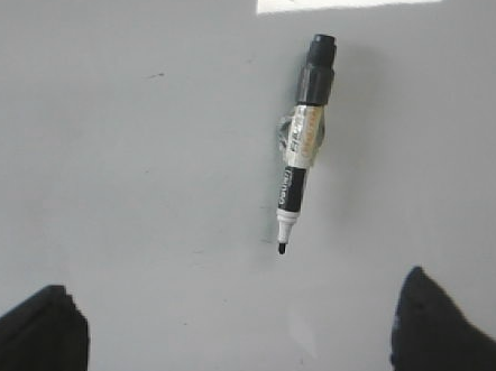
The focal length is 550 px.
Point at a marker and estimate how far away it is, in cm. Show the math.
Position in the image: (315, 74)
Opposite edges: (280, 253), (325, 35)
Size in the image = sqrt((325 - 280)**2 + (253 - 35)**2) = 223 px
Real size ~ 13.6 cm
Depth = focal length * real size / size in the image = 550 * 13.6 / 223 = 33.5 cm
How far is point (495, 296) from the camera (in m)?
0.394
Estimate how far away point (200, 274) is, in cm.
38.1
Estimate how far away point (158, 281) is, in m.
0.381
